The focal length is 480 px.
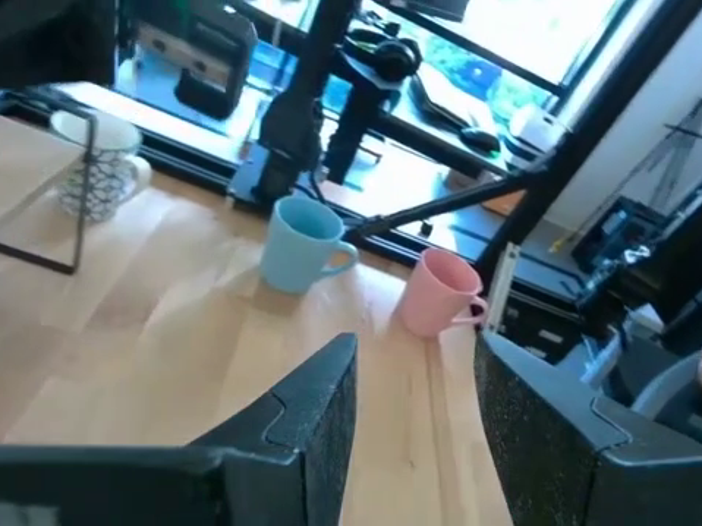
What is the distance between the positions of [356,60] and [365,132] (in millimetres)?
164

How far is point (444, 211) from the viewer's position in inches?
28.01

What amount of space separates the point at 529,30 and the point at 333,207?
126.08 inches

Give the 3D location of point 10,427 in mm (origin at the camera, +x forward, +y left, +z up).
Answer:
(373, 262, -127)

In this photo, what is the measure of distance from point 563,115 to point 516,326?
3125mm

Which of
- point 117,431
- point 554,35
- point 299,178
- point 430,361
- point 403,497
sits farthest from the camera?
point 554,35

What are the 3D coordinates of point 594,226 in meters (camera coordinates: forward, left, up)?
(3.508, -1.844, 0.277)

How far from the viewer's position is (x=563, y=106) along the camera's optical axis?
3430mm

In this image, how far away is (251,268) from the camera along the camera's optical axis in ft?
2.051

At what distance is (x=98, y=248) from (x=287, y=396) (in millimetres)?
548

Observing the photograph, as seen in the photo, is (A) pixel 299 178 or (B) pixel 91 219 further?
(A) pixel 299 178

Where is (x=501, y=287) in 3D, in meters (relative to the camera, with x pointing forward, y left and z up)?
(0.739, -0.239, -0.039)

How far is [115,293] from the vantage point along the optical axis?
1.664ft

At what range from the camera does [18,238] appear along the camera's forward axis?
0.513 metres

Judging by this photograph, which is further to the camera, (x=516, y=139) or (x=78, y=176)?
(x=516, y=139)

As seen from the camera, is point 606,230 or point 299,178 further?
point 606,230

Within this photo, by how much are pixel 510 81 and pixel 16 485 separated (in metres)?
3.869

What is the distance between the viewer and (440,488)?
482mm

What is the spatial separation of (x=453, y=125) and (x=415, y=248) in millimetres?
586

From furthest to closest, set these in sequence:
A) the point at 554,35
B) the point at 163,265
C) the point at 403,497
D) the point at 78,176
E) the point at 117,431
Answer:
the point at 554,35 → the point at 163,265 → the point at 78,176 → the point at 403,497 → the point at 117,431

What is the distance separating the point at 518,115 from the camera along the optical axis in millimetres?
3435

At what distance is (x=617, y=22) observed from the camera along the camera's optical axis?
3.090 meters

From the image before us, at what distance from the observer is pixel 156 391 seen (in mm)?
441
